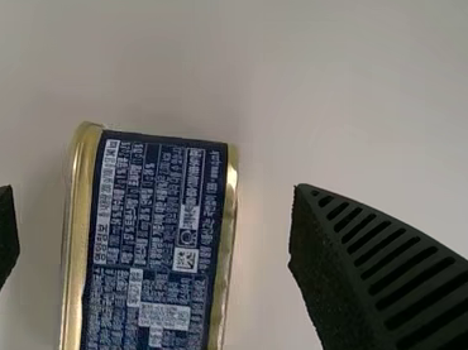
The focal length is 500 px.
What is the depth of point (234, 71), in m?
0.191
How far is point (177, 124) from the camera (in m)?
0.194
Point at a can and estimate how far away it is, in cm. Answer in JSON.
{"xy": [158, 278], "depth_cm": 14.8}
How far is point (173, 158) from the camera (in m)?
0.146
